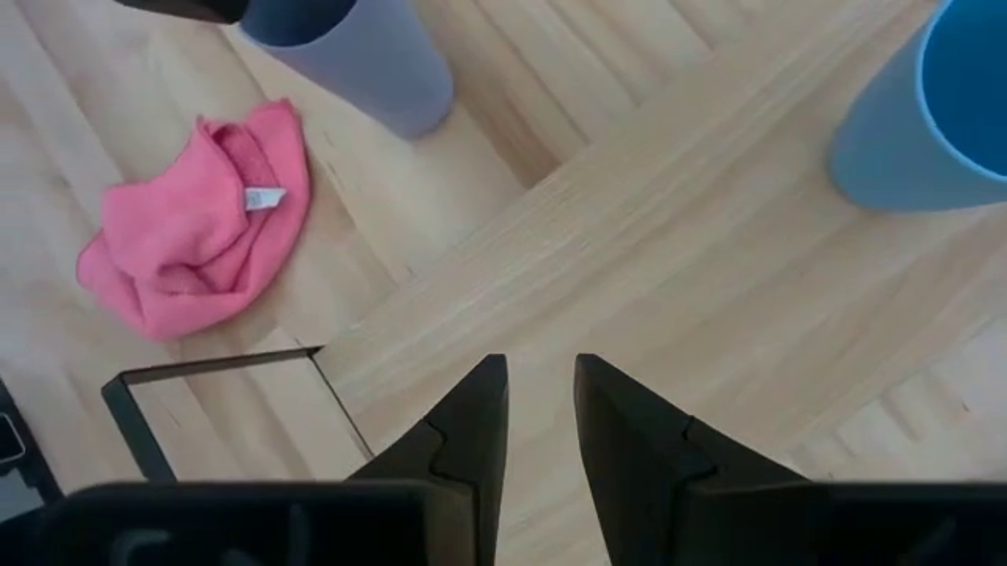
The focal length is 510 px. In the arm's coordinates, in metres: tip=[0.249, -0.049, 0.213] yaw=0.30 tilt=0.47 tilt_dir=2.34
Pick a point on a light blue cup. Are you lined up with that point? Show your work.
Light blue cup: at (921, 135)
Going straight down, the gripper lands at: (592, 337)
Offset right in the picture ≈ 0.116 m
Offset up in the picture ≈ 0.074 m
Picture right, in the arm's axes = (cos(yaw), sin(yaw)) = (cos(0.30), sin(0.30)) = (0.955, 0.296)
Picture up, in the arm's axes = (-sin(yaw), cos(yaw)) = (-0.296, 0.955)
Move = offset right × picture right + offset up × picture up = 0.116 × (0.955, 0.296) + 0.074 × (-0.296, 0.955) = (0.089, 0.105) m
Target = tip + move = (0.249, -0.049) + (0.089, 0.105) = (0.338, 0.056) m
Distance to move = √(0.089² + 0.105²) = 0.138 m
Lined up (within 0.02 m)? 0.138 ≥ 0.02, so no
